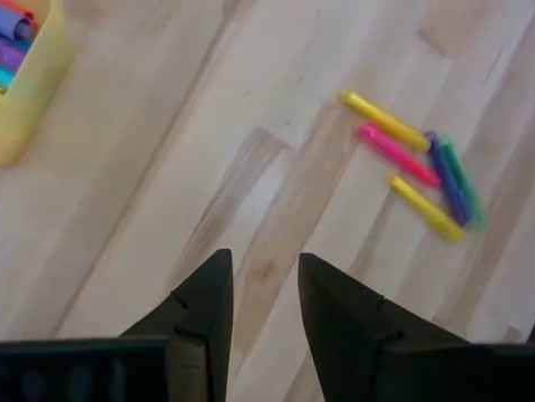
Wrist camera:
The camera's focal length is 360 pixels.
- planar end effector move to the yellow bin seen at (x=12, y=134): left: 16 centimetres; up: 2 centimetres
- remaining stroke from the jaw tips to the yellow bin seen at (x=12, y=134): 14 centimetres
